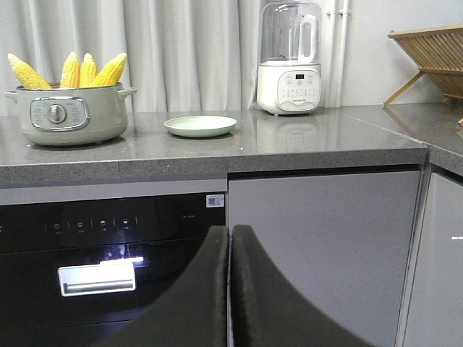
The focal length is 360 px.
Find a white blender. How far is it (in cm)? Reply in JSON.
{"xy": [290, 69], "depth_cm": 113.4}
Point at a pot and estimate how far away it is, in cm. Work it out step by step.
Location: (56, 116)
Edges: (70, 88), (72, 144)
Size in the image = sqrt((72 - 70)**2 + (144 - 88)**2) = 56 px
Actual size ~ 12.1 cm
Distance = focal length * actual size / size in the image = 360 * 12.1 / 56 = 77.8 cm
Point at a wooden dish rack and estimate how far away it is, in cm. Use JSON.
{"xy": [435, 48], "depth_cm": 113.3}
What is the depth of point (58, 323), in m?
0.83
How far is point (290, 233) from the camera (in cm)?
83.7
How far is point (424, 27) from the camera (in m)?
1.35
